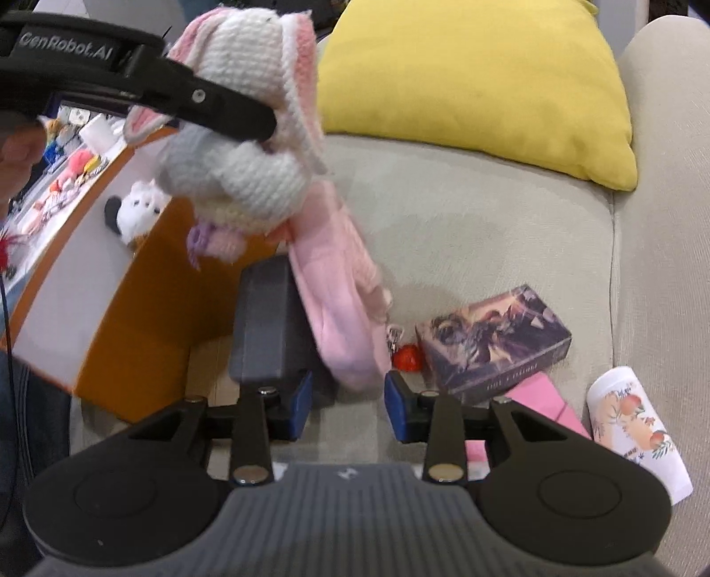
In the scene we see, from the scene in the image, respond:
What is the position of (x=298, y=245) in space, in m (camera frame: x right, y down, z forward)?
(-0.026, -0.027, 0.163)

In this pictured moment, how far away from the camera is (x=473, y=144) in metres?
0.317

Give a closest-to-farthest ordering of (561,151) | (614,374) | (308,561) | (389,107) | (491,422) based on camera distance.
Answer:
(308,561), (491,422), (614,374), (561,151), (389,107)

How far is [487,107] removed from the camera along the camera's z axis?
27.9 centimetres

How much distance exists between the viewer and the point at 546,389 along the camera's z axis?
172mm

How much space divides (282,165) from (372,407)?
6.07 inches

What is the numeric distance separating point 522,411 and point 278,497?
0.067m

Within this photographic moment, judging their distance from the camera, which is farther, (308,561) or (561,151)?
(561,151)

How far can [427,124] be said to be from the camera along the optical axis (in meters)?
0.324

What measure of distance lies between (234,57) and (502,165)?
30.8cm

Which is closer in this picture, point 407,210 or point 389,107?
point 407,210

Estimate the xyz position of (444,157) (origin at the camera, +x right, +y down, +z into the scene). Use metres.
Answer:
(0.105, -0.159, 0.332)

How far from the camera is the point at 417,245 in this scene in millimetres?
269

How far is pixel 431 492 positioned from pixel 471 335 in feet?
0.488

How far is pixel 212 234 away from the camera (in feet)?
0.444

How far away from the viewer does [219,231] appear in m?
0.135

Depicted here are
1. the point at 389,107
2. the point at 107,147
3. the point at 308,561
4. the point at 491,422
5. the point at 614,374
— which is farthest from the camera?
the point at 107,147

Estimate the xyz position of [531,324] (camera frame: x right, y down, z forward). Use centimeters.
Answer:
(11.0, 1.5, 17.8)

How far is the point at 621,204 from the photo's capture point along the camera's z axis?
9.80 inches

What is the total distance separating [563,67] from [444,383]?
1.158ft

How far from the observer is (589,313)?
0.218 metres

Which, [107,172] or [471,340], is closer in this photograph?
[471,340]

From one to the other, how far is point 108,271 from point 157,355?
0.241m
